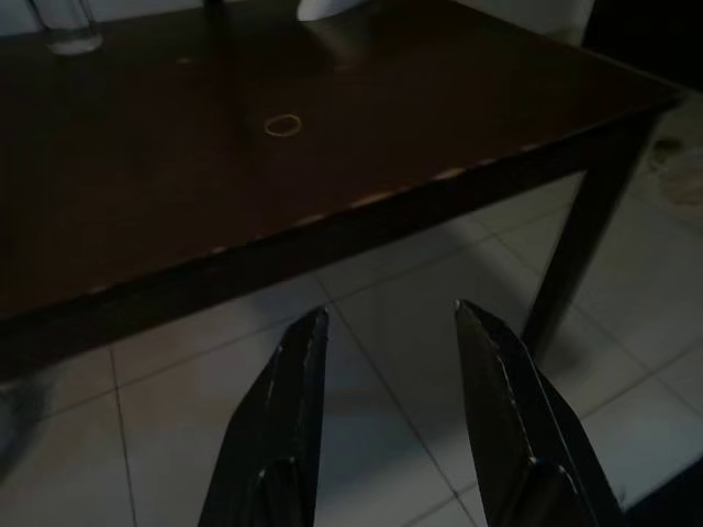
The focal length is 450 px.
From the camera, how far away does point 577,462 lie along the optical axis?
67mm

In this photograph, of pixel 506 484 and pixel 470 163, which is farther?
pixel 470 163

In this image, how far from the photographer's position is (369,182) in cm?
35.7

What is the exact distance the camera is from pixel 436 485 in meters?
0.84

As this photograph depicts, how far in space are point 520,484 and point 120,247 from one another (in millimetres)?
318

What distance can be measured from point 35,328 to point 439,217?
30.3 cm

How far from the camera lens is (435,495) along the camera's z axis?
0.83 meters

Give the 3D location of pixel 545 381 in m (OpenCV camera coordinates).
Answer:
(0.036, 0.022, 0.086)

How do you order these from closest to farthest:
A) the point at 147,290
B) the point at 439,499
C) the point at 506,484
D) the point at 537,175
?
the point at 506,484, the point at 147,290, the point at 537,175, the point at 439,499

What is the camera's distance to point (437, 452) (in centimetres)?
88.2

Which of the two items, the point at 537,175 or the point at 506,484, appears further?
the point at 537,175

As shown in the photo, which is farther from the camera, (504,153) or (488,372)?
(504,153)

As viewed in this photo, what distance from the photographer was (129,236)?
327 mm

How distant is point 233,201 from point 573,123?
12.17 inches

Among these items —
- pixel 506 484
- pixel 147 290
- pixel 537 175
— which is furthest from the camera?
pixel 537 175

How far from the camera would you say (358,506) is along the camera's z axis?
81.9 centimetres

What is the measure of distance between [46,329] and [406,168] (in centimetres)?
27.8

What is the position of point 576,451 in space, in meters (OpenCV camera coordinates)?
(0.034, 0.029, 0.069)

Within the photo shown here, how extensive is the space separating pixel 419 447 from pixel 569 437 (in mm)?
889

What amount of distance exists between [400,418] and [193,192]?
2.356 feet

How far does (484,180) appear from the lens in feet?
1.26

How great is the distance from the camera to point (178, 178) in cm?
37.9

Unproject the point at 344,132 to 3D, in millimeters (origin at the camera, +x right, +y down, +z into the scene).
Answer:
(-10, -122, 417)
